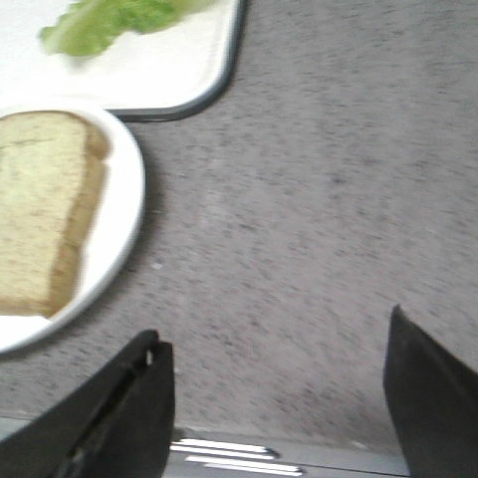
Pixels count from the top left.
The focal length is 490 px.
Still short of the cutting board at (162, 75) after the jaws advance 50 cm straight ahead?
nope
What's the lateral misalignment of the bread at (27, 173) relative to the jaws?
15.4 cm left
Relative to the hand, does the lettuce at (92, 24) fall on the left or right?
left
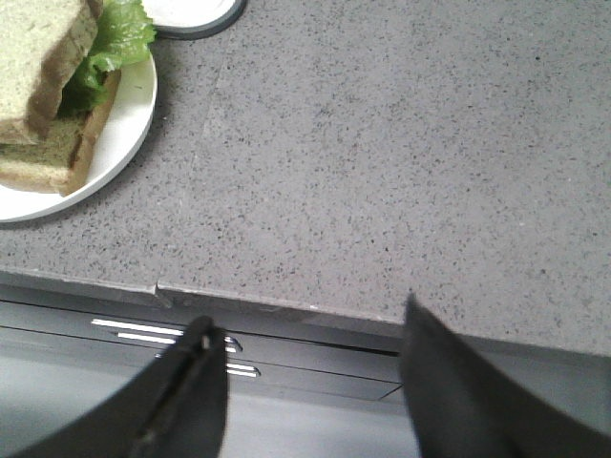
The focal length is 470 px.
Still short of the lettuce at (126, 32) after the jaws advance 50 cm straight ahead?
nope
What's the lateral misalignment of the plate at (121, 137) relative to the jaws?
12.8 cm left
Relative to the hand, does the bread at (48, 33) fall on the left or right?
left
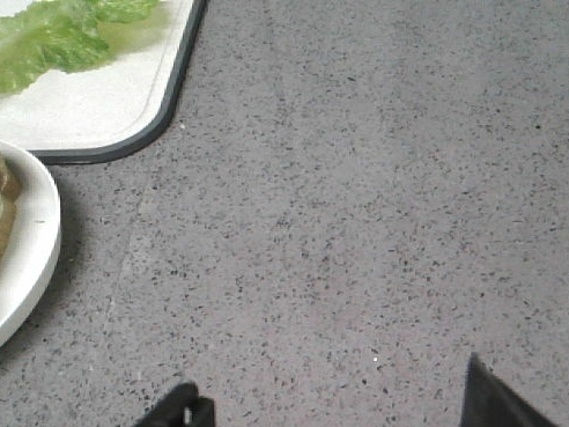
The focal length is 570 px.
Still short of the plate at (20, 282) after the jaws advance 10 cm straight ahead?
yep
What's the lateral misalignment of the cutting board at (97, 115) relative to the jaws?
15.1 cm left
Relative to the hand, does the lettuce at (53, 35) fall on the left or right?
left
